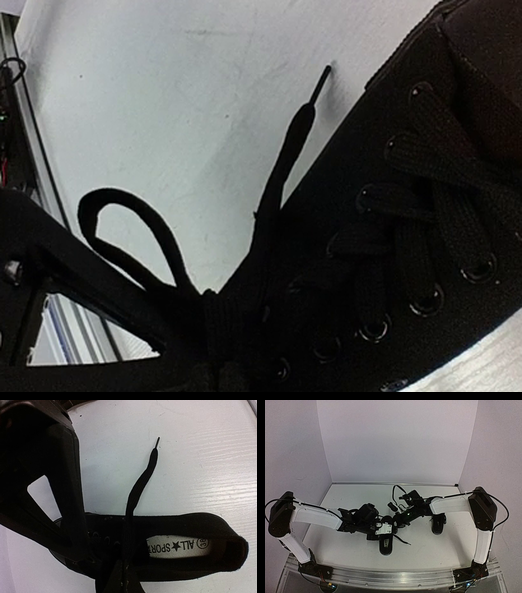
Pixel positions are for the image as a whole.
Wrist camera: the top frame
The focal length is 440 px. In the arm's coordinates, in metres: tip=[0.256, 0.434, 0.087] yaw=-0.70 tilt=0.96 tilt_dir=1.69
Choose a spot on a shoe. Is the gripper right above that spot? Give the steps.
Shoe: pixel (509, 67)
Where the gripper would land: (311, 344)
Offset right in the image ≈ 0.057 m
Offset up in the image ≈ 0.073 m
Image right, in the arm's axes = (cos(yaw), sin(yaw)) = (cos(-0.70), sin(-0.70)) = (0.765, -0.644)
Image up, in the arm's axes = (-sin(yaw), cos(yaw)) = (0.644, 0.765)
Move = offset right * image right + offset up * image up = 0.057 * (0.765, -0.644) + 0.073 * (0.644, 0.765) = (0.091, 0.019) m
New position = tip + move = (0.256, 0.434) + (0.091, 0.019) = (0.347, 0.453) m
Length of the move = sqrt(0.091^2 + 0.019^2) = 0.093 m
Lined up (within 0.02 m)? 0.093 >= 0.02, so no
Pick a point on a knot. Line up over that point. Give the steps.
Knot: pixel (222, 312)
Where the gripper would land: (311, 344)
Offset right in the image ≈ -0.025 m
Offset up in the image ≈ 0.008 m
Image right, in the arm's axes = (cos(yaw), sin(yaw)) = (cos(-0.70), sin(-0.70)) = (0.765, -0.644)
Image up, in the arm's axes = (-sin(yaw), cos(yaw)) = (0.644, 0.765)
Move = offset right * image right + offset up * image up = -0.025 * (0.765, -0.644) + 0.008 * (0.644, 0.765) = (-0.014, 0.022) m
New position = tip + move = (0.256, 0.434) + (-0.014, 0.022) = (0.242, 0.456) m
Length of the move = sqrt((-0.014)^2 + 0.022^2) = 0.026 m
Lined up before moving (within 0.02 m)? 0.026 >= 0.02, so no
